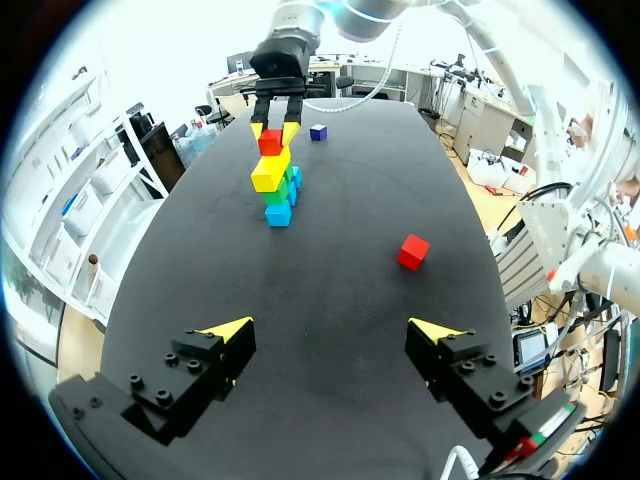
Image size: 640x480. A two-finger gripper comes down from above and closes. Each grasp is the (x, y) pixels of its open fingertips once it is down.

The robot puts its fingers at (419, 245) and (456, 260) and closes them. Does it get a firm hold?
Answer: No

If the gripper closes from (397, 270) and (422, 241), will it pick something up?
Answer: Yes

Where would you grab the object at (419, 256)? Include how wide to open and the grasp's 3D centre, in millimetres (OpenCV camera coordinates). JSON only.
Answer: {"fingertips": [[395, 246], [427, 264]], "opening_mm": 52, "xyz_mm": [111, 15, 270]}

